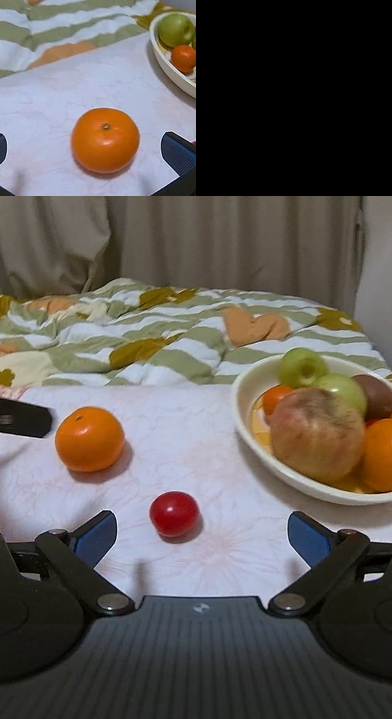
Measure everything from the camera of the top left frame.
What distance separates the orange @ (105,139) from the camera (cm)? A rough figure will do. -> 18 centimeters
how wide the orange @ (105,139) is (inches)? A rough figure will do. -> 2 inches
